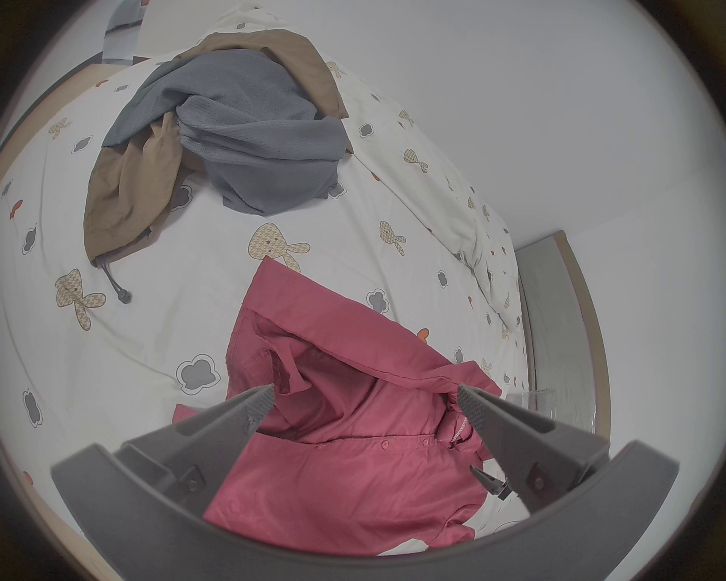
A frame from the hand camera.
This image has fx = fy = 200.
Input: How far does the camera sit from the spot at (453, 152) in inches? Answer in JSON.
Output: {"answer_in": 29.1}
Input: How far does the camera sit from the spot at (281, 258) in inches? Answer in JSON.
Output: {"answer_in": 9.8}
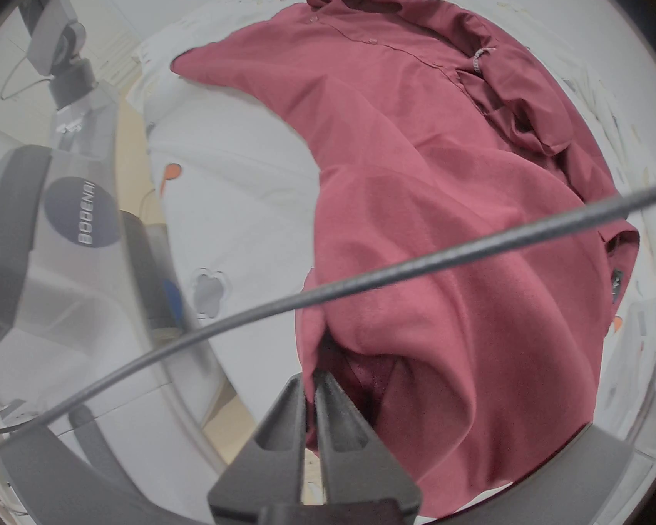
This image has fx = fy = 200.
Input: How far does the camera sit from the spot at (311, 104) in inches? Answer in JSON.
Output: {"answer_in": 5.4}
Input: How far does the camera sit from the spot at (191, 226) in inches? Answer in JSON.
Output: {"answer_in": 5.9}
